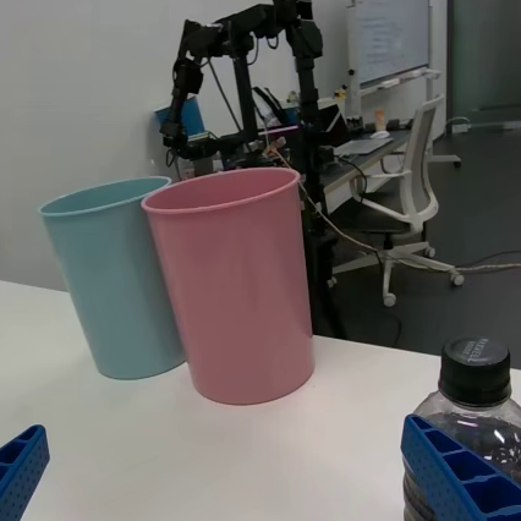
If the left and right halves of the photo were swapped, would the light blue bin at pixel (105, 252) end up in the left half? no
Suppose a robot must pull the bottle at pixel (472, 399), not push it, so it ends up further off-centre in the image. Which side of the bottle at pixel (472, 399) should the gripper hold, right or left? right
